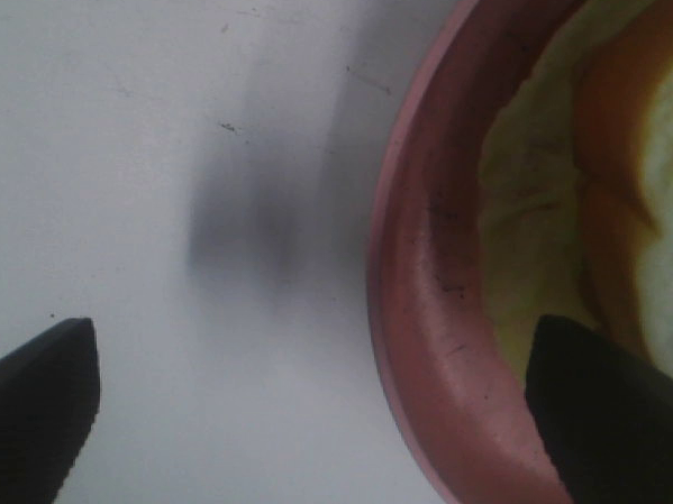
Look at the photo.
Would a small move of the gripper to the camera's right take it farther from the sandwich at pixel [583, 180]?
No

If the robot grabbed at the view's centre and missed the sandwich at pixel [583, 180], which way should the next attempt move, left or right?
Right

